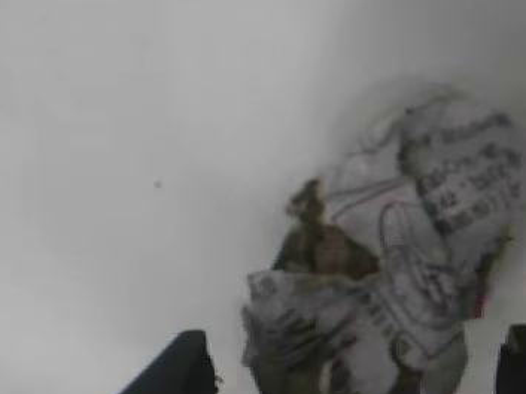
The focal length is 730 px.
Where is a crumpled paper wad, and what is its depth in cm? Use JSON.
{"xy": [386, 291], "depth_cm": 11.0}
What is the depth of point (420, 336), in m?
0.110
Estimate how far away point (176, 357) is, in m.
0.105
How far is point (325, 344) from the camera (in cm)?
11.1
